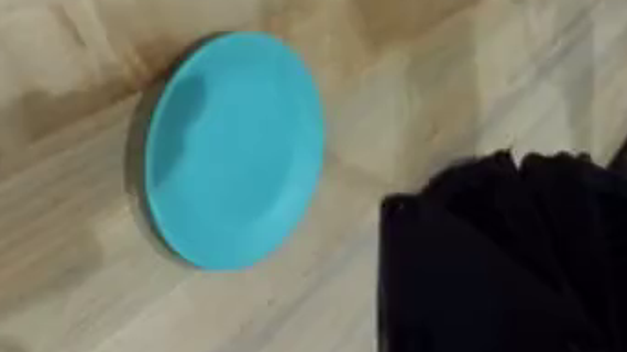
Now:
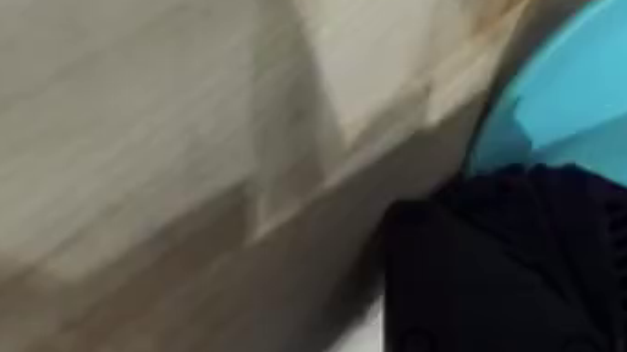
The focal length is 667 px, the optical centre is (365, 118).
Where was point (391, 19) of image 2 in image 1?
out of view
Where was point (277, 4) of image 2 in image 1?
out of view
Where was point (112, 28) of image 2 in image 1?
out of view
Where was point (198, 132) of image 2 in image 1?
out of view
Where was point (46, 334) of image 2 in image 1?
out of view
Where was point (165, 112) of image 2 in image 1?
out of view
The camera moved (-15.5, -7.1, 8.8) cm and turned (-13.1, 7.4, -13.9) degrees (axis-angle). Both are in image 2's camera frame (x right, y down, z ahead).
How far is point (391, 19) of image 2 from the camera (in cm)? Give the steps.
Same point in image 1: out of view, so can't triangulate
Depth ~ 11.3 cm
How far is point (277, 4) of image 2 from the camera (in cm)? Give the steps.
Same point in image 1: out of view, so can't triangulate
Depth ~ 8.4 cm
